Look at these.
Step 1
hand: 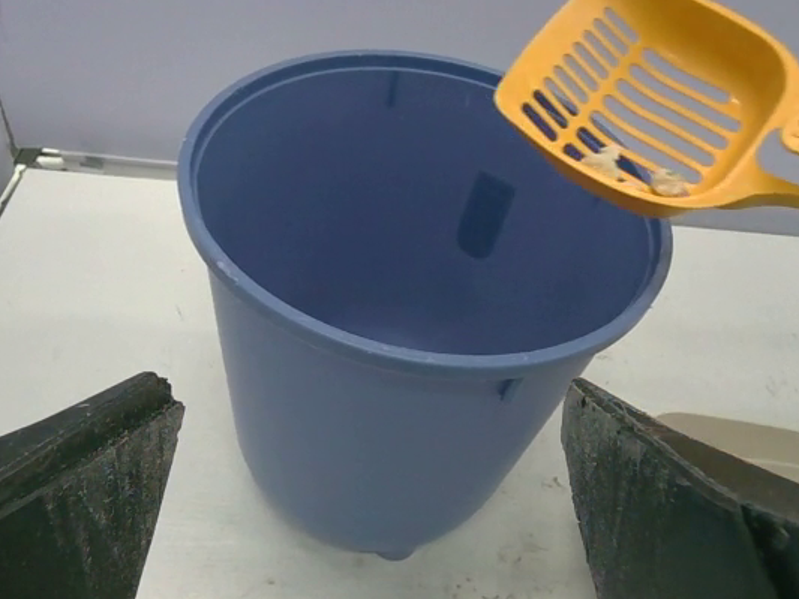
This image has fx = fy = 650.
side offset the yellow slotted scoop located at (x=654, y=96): right: 4.9 inches
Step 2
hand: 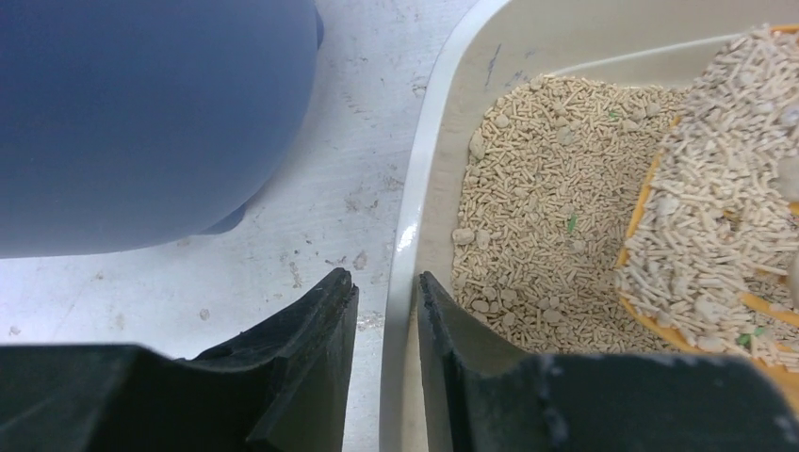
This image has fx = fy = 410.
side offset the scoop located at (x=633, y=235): right: 3.3 inches
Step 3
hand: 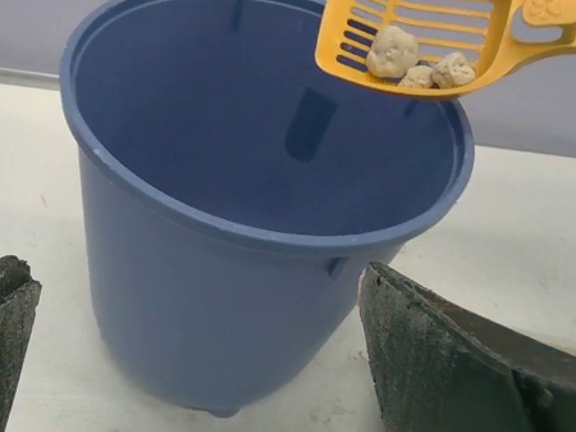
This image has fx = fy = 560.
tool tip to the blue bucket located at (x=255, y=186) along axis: 10.4 inches
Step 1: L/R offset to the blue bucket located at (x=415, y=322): right: 1.1 inches
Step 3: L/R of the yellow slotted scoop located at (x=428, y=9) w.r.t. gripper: right
